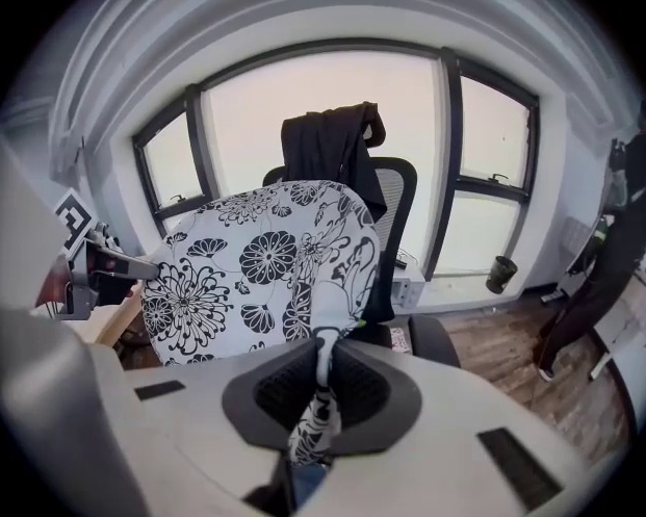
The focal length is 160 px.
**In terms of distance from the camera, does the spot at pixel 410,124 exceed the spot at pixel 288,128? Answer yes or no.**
yes

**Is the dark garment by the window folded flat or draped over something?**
Draped over something

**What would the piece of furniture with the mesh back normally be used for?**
It is normally used for sitting on, such as when working at a desk.

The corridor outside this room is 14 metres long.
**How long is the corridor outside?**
The corridor outside is 14 metres long.

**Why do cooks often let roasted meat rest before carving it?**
Resting helps the meat hold on to its juices when it is cut.

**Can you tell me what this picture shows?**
A gripper holds a black and white floral cloth in a room with large windows, a mesh-backed office chair with a dark garment on it, and a dark-clothed figure off to the right.

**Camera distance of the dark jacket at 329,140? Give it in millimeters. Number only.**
415

